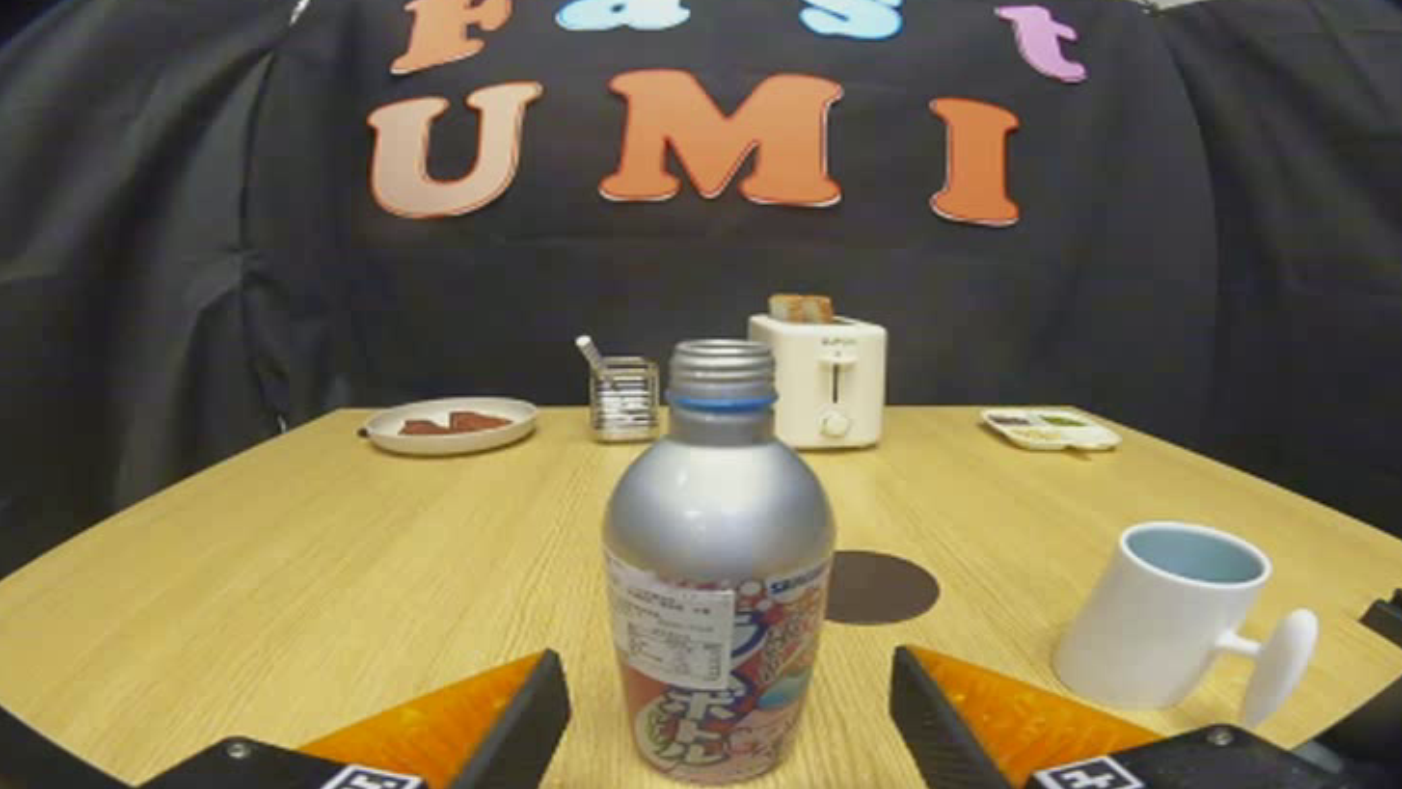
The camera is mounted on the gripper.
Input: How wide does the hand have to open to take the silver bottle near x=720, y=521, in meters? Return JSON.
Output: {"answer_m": 0.059}
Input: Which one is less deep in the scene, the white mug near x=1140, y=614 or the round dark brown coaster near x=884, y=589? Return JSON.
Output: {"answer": "white mug"}
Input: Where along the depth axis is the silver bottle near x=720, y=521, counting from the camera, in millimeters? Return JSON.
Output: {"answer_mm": 150}
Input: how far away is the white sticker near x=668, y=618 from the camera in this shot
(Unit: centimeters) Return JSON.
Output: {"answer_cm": 15.7}
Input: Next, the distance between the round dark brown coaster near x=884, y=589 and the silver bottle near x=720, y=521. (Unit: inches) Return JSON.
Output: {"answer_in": 8.5}
